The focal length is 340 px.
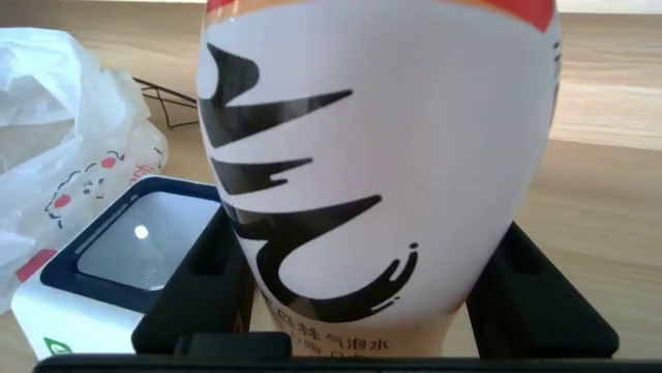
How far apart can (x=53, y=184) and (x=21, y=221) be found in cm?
3.1

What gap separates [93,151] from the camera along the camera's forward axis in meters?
0.264

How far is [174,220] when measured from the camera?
0.698 ft

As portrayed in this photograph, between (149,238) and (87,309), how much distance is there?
0.164 ft

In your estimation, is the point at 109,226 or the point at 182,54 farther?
the point at 182,54

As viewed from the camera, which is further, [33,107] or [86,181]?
[33,107]

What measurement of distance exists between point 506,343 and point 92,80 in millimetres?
379

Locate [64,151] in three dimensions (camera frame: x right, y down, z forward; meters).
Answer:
(-0.195, -0.025, 0.247)

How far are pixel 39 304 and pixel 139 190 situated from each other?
0.280ft

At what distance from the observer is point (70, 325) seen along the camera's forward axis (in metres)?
0.162

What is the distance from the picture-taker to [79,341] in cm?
16.5

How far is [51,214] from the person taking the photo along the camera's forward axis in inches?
9.49

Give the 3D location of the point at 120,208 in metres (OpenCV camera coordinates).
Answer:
(-0.134, 0.014, 0.216)

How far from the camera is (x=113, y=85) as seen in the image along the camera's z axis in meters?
0.317

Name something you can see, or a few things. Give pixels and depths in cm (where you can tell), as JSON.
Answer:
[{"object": "scanner", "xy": [114, 264], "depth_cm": 18.5}, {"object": "bottle", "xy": [378, 176]}]

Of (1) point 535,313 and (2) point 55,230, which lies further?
(2) point 55,230

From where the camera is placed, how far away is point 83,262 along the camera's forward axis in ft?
0.604

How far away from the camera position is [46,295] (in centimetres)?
16.6
